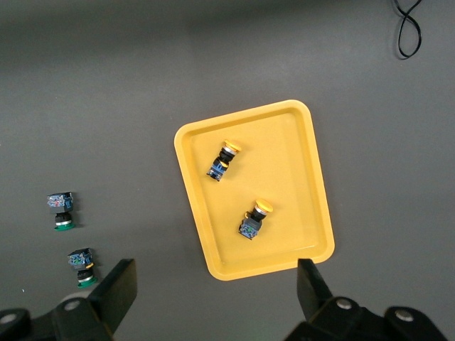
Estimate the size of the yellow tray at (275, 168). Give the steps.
True size ≈ 33.2 cm
Edge pixels: (238, 112), (274, 271)
Size in the image = √((274 - 238)² + (271 - 112)²) = 163 px
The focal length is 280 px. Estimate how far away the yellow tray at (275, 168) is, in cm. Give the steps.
Distance from the camera = focal length · true size / size in the image = 280 · 33.2 / 163 = 57.0 cm
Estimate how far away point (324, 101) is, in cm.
53.2
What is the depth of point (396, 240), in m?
0.574
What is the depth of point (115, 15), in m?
0.525
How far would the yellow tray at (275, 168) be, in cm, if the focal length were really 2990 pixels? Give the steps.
Distance from the camera = focal length · true size / size in the image = 2990 · 33.2 / 163 = 609.0 cm
